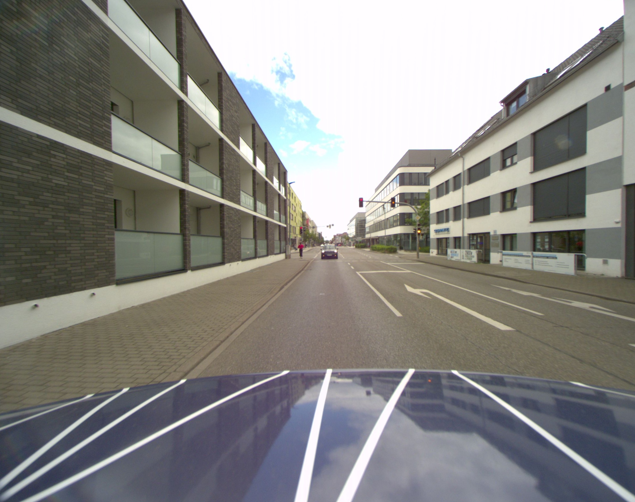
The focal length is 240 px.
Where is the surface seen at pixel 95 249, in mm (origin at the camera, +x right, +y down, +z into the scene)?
(-4466, -28, 5165)

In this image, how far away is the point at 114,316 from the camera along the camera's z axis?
5.64 metres

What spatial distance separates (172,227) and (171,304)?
2.64 meters

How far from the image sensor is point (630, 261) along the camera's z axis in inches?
339

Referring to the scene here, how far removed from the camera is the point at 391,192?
50077mm

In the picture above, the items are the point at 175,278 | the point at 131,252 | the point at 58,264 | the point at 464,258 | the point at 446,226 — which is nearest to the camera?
the point at 58,264

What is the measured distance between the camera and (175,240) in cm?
802

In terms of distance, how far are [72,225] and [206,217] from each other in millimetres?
7356

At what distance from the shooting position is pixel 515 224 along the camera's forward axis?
46.4ft

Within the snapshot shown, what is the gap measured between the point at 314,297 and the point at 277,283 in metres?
2.91

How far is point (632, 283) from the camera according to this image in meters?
7.86

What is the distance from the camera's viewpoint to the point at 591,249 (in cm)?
981

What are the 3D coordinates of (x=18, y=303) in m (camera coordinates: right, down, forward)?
(-4.54, 0.80, 3.97)

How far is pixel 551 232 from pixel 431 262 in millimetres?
7491

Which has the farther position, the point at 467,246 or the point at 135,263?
the point at 467,246

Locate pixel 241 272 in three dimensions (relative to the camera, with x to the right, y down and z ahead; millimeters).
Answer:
(-3933, 1110, 12999)

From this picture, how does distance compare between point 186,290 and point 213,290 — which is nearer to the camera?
point 186,290

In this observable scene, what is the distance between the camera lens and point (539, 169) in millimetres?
12505

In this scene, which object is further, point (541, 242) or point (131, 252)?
point (541, 242)

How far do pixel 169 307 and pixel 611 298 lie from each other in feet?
40.0

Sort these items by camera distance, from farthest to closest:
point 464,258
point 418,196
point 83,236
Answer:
point 418,196
point 464,258
point 83,236

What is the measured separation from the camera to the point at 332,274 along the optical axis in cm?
1375

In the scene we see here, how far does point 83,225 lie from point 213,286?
5.18 meters
